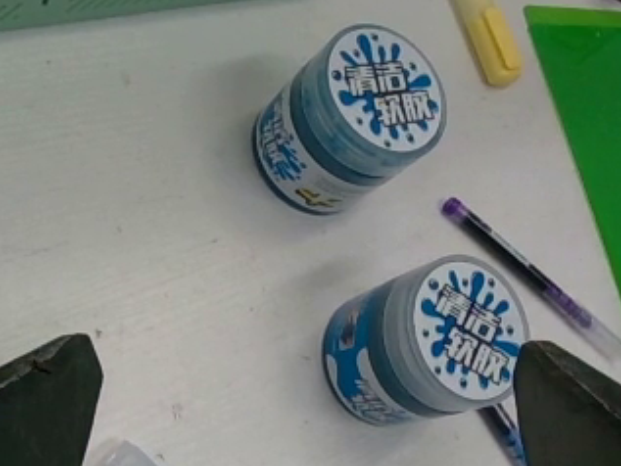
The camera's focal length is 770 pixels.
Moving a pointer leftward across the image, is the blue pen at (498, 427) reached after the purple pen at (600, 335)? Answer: Yes
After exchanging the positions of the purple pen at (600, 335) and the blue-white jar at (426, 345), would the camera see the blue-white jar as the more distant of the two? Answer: Yes
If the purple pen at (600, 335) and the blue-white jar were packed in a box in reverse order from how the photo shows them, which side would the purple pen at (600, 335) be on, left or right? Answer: Left
